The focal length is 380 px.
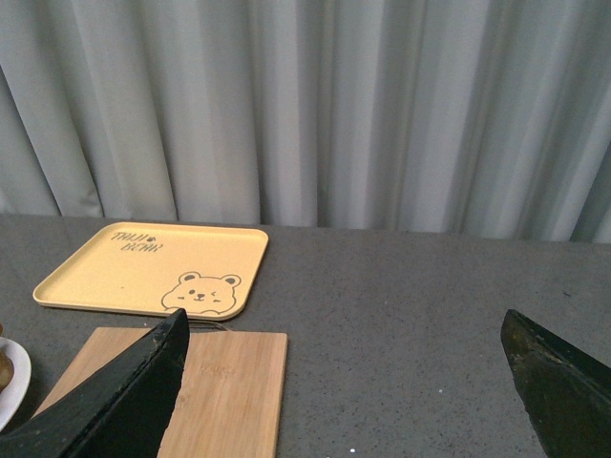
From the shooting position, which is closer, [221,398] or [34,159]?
[221,398]

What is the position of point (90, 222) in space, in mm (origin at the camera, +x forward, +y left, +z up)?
(755, 432, 22)

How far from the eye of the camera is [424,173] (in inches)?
27.03

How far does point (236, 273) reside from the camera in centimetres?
59.8

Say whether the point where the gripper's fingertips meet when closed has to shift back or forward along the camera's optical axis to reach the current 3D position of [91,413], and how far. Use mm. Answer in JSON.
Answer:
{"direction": "back", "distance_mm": 36}

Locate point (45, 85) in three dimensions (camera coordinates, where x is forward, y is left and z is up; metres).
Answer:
(0.622, 0.431, 0.245)

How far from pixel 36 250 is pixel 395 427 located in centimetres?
66.1

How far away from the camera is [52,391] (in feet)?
1.307

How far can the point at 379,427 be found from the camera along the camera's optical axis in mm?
373

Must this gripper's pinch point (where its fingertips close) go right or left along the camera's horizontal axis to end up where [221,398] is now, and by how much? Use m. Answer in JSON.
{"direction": "left", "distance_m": 0.094}

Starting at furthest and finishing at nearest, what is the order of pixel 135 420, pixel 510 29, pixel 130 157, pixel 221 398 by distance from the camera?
pixel 130 157, pixel 510 29, pixel 221 398, pixel 135 420

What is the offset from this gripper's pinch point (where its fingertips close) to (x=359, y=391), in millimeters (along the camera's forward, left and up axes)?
(309, -50, -148)

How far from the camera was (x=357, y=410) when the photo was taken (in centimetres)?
39.0

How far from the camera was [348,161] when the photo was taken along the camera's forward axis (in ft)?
2.272

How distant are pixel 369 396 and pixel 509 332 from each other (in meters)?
0.342

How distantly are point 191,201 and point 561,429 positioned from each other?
72.9 cm

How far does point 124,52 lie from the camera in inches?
22.88

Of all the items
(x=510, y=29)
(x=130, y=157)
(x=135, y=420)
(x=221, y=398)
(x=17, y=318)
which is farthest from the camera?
(x=130, y=157)

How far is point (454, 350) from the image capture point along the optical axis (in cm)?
46.1

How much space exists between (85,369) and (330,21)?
1.919ft

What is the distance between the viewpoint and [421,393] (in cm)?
40.7

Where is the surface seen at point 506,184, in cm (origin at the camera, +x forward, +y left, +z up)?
(67.1, -35.6, 8.7)

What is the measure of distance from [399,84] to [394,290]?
339 mm

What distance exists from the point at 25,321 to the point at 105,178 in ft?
1.013

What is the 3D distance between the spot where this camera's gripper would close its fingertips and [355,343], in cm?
39.2

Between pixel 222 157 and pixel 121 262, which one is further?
pixel 222 157
